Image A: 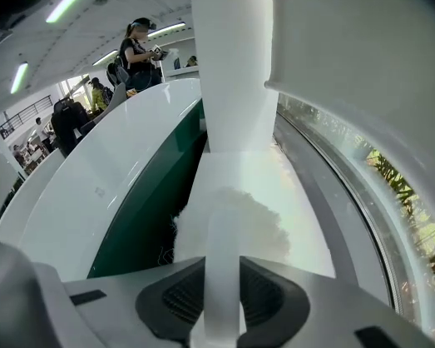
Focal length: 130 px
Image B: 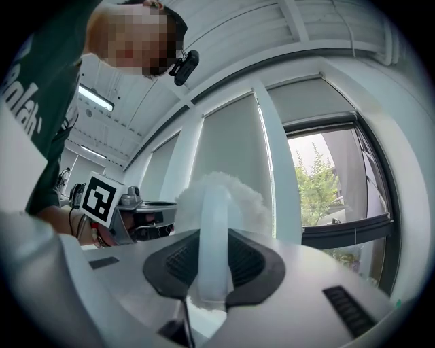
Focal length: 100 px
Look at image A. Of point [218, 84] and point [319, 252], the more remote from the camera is point [218, 84].
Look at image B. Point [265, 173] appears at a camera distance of 58.5 cm.
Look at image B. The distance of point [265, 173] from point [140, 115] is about 236.2 cm.
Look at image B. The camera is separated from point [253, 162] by 65.9 cm.
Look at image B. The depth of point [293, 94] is 64.6 cm.
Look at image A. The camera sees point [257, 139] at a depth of 30.5 cm.
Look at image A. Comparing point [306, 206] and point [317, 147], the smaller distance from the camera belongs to point [306, 206].
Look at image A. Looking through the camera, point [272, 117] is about 26.7 cm away.
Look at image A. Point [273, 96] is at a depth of 23.9 cm.
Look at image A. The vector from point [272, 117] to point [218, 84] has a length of 14.0 cm.
